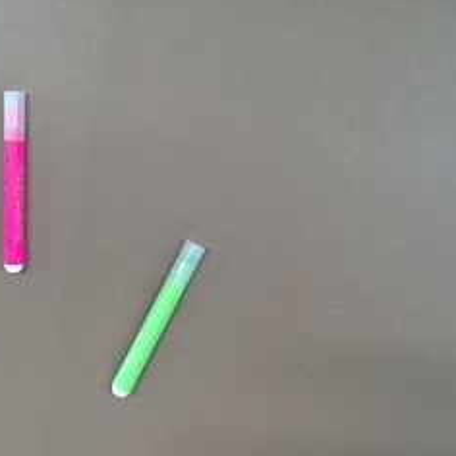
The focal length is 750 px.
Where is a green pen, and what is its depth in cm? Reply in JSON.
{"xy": [151, 331], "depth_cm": 57.0}
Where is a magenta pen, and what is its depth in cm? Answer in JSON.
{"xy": [14, 99], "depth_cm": 53.6}
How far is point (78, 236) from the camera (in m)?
0.565
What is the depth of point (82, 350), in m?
0.585
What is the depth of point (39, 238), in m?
0.567
